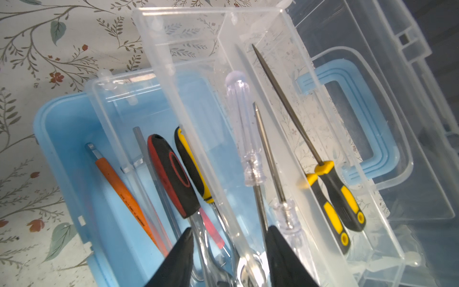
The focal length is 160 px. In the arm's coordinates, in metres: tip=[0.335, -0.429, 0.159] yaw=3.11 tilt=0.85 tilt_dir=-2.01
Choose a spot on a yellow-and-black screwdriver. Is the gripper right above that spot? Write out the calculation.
Yellow-and-black screwdriver: at (349, 212)
Where the gripper would land: (185, 215)
Error right in the image ≈ 0.104 m
Error up in the image ≈ 0.008 m
Image right, in the arm's axes = (cos(yaw), sin(yaw)) = (cos(3.11), sin(3.11)) = (-1.000, 0.032)
Image up, in the arm's axes = (-sin(yaw), cos(yaw)) = (-0.032, -1.000)
Move = error right * image right + error up * image up = 0.104 * (-1.000, 0.032) + 0.008 * (-0.032, -1.000) = (-0.104, -0.005) m
Target = tip + move = (0.335, -0.429) + (-0.104, -0.005) = (0.231, -0.434) m
Distance to move = sqrt((-0.104)^2 + (-0.005)^2) = 0.104 m
Lined up (within 0.02 m)? 0.104 >= 0.02, so no
